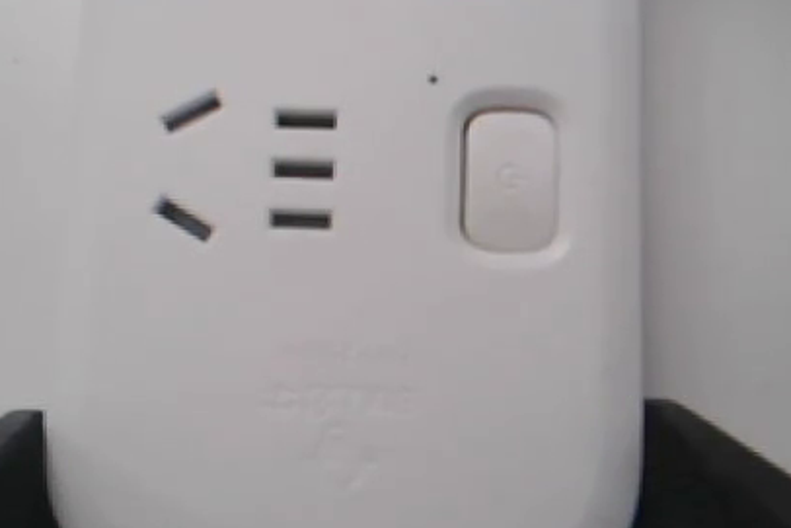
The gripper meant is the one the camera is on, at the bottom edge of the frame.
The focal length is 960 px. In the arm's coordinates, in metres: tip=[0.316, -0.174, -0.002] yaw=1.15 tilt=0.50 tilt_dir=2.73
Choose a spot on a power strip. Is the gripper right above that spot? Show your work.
Power strip: pixel (353, 310)
Going straight down, the gripper lands at: (343, 514)
Offset right in the picture ≈ 0.001 m
Offset up in the picture ≈ 0.025 m
Picture right, in the arm's axes = (cos(yaw), sin(yaw)) = (cos(1.15), sin(1.15)) = (0.408, 0.913)
Picture up, in the arm's axes = (-sin(yaw), cos(yaw)) = (-0.913, 0.408)
Move = offset right * picture right + offset up * picture up = 0.001 * (0.408, 0.913) + 0.025 * (-0.913, 0.408) = (-0.022, 0.011) m
Target = tip + move = (0.316, -0.174) + (-0.022, 0.011) = (0.294, -0.163) m
Length of the move = sqrt((-0.022)^2 + 0.011^2) = 0.025 m
Lined up (within 0.02 m)? 0.025 >= 0.02, so no
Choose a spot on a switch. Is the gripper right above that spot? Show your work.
Switch: pixel (509, 145)
Going straight down, the gripper lands at: (343, 514)
Offset right in the picture ≈ 0.019 m
Offset up in the picture ≈ 0.045 m
Picture right, in the arm's axes = (cos(yaw), sin(yaw)) = (cos(1.15), sin(1.15)) = (0.408, 0.913)
Picture up, in the arm's axes = (-sin(yaw), cos(yaw)) = (-0.913, 0.408)
Move = offset right * picture right + offset up * picture up = 0.019 * (0.408, 0.913) + 0.045 * (-0.913, 0.408) = (-0.033, 0.036) m
Target = tip + move = (0.316, -0.174) + (-0.033, 0.036) = (0.283, -0.138) m
Length of the move = sqrt((-0.033)^2 + 0.036^2) = 0.049 m
Lined up (within 0.02 m)? 0.049 >= 0.02, so no
